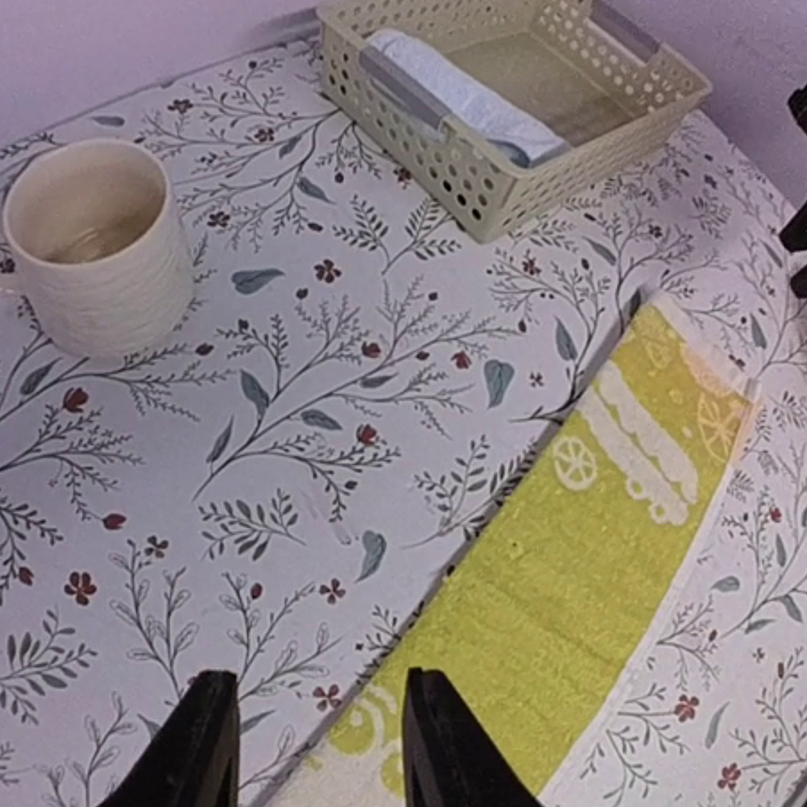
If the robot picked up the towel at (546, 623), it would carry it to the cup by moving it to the left in the frame.
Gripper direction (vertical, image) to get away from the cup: down.
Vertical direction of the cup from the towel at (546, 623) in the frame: up
